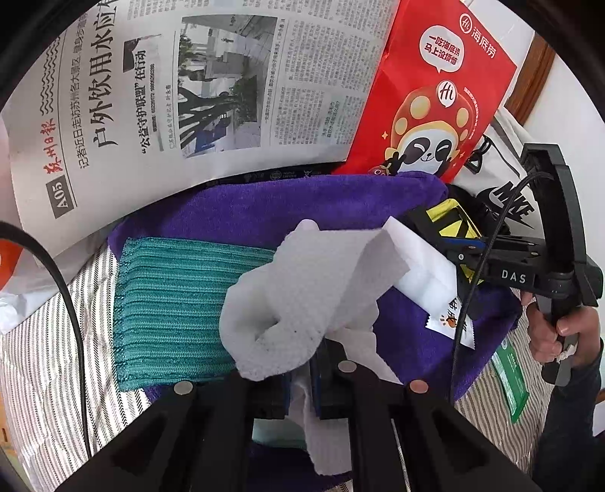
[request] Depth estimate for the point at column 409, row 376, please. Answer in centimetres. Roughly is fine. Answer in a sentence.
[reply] The point at column 409, row 376 lies at roughly 15 centimetres from the camera.
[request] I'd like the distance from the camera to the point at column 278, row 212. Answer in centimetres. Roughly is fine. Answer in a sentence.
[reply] In this image, the depth of the point at column 278, row 212 is roughly 19 centimetres.
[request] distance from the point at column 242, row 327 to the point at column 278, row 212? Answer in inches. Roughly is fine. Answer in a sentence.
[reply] Between the point at column 242, row 327 and the point at column 278, row 212, the distance is 5 inches.
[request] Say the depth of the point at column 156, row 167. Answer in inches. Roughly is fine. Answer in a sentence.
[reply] The z-distance from the camera to the point at column 156, row 167 is 5 inches.
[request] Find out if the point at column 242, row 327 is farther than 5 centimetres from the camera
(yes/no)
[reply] Yes.
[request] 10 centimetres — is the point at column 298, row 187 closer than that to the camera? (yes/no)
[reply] No.
